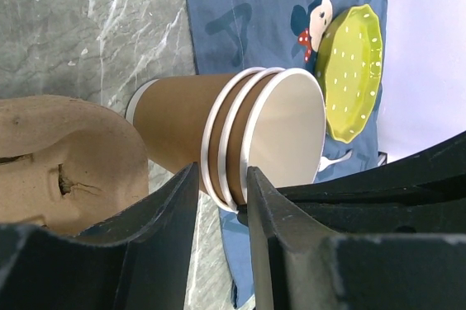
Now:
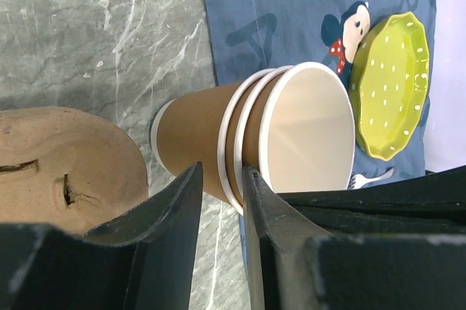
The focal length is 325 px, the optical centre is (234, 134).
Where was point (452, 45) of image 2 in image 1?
[400, 36]
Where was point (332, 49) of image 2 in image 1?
[300, 39]
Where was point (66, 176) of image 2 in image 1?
[60, 166]
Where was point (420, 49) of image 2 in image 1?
[374, 39]
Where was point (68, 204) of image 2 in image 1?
[62, 194]
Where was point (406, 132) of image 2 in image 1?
[363, 116]
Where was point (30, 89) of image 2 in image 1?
[14, 78]
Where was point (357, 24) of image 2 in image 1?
[321, 14]
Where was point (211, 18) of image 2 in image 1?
[192, 7]
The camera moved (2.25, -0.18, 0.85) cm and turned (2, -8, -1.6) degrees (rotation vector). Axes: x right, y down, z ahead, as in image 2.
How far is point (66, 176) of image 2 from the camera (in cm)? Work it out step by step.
Match in image 1: (60, 166)
Lens distortion: small
Without the rotation = (60, 166) rotated by (-2, 8, 1.6) degrees = (113, 171)
Shift in x = 113 - 66 = 47 px
Pixels from centre = 113 - 234 = -121 px
Depth = (focal length * move right - pixels from centre * move ahead) / shift = (325 * 2.25 - (-121) * 0.85) / 47 = (731.25 - (-102.85)) / 47 = 834.1 / 47 = 17.7 cm
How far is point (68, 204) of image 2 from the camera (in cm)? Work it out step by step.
Match in image 1: (62, 194)
Lens distortion: small
Without the rotation = (62, 194) rotated by (-2, 8, 1.6) degrees = (114, 198)
Shift in x = 114 - 68 = 46 px
Pixels from centre = 114 - 234 = -120 px
Depth = (focal length * move right - pixels from centre * move ahead) / shift = (325 * 2.25 - (-120) * 0.85) / 46 = (731.25 - (-102)) / 46 = 833.25 / 46 = 18.1 cm
